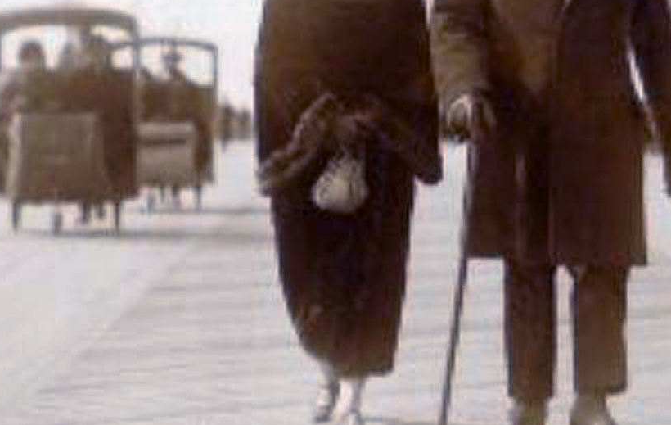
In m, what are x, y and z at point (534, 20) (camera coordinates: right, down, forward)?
(0.63, -0.61, 5.97)

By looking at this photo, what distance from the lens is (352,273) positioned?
20.1 feet

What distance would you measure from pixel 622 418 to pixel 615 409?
7.5 inches

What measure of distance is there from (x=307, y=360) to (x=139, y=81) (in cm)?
1059

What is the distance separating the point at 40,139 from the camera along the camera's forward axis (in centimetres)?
1575

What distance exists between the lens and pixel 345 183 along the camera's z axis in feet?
19.5

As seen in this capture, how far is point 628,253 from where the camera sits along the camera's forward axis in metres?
6.02

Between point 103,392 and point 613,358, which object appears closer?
point 613,358

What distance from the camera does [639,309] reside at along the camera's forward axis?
395 inches

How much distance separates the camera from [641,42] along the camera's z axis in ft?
19.9

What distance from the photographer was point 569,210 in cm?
599

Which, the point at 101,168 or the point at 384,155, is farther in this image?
the point at 101,168

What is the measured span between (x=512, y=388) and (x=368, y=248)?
66 cm

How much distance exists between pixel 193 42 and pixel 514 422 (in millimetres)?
10556

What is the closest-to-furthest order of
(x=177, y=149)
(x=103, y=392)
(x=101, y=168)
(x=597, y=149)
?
(x=597, y=149)
(x=103, y=392)
(x=101, y=168)
(x=177, y=149)

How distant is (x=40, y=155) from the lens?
51.7ft

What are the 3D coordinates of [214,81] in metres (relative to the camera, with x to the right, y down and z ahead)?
(-1.19, -1.30, 18.82)

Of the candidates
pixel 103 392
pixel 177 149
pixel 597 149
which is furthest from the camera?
pixel 177 149

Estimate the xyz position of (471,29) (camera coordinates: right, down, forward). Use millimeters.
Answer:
(434, -582, 6018)

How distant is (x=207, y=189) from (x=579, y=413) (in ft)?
64.8

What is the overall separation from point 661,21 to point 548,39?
0.39m

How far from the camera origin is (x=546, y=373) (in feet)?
20.2

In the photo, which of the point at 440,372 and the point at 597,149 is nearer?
the point at 597,149
